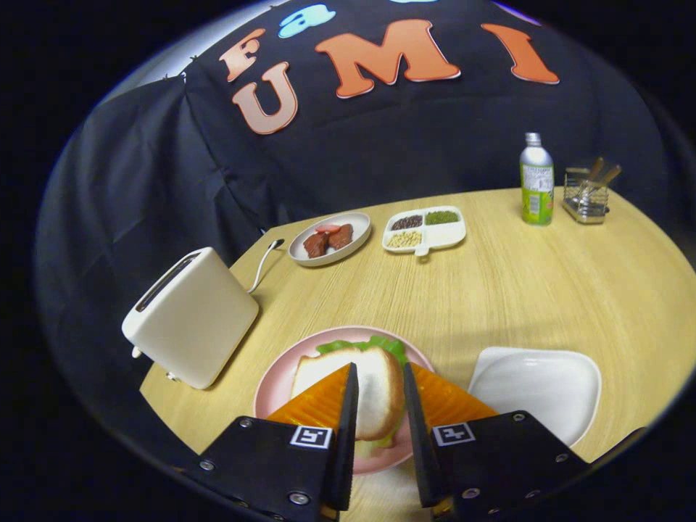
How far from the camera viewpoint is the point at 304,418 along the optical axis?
8.0 centimetres

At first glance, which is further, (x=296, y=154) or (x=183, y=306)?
(x=296, y=154)

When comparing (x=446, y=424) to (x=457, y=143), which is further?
(x=457, y=143)

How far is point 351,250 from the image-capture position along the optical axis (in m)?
0.473

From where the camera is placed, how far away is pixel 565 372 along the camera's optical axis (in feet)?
0.429

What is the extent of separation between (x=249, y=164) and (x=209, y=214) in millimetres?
304

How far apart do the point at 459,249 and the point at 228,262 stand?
1004 millimetres

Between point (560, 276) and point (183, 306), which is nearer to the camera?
point (560, 276)

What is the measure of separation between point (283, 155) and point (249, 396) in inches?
34.25

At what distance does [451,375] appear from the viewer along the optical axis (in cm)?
20.8

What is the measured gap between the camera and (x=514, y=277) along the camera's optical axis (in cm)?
26.8

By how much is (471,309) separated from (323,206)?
2.480 feet

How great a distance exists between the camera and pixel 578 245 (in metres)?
0.245

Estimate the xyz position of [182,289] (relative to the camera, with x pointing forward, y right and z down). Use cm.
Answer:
(27.4, -23.6, 4.2)

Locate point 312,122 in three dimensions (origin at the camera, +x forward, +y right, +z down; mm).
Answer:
(659, -134, -526)

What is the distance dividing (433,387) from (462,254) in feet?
0.992

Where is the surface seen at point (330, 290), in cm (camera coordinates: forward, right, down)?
(41.3, -3.0, 5.8)

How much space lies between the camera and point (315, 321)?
36.5 centimetres

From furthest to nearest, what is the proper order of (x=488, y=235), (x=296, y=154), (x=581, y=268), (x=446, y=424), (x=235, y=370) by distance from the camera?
(x=296, y=154) > (x=488, y=235) > (x=235, y=370) > (x=581, y=268) > (x=446, y=424)

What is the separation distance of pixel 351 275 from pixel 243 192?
838mm

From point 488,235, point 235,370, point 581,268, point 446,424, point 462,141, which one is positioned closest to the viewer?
point 446,424

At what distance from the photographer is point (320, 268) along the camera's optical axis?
1.597 feet

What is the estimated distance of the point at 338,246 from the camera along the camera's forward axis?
502 mm
